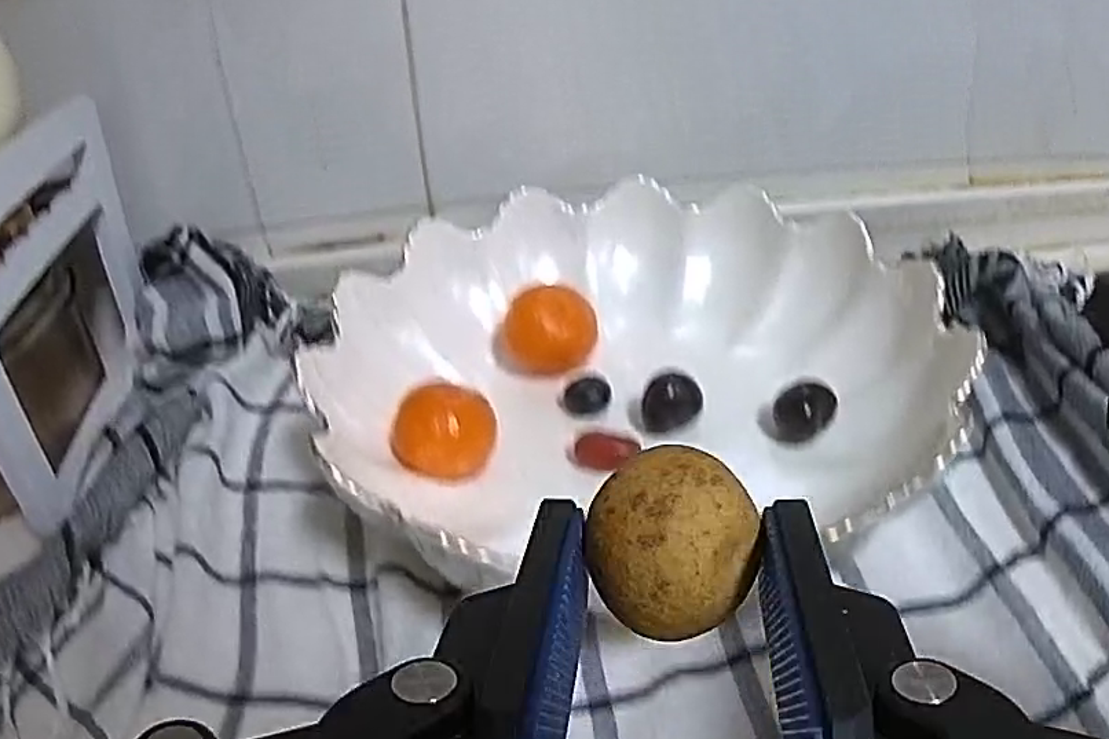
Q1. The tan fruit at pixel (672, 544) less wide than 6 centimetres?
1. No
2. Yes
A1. 2

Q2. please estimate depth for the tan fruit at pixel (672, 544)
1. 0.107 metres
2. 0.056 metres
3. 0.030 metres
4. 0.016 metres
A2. 1

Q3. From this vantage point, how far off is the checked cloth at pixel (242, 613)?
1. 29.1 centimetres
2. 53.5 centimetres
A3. 1

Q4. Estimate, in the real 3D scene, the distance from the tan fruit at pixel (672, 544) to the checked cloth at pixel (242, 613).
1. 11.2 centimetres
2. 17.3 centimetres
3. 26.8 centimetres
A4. 3

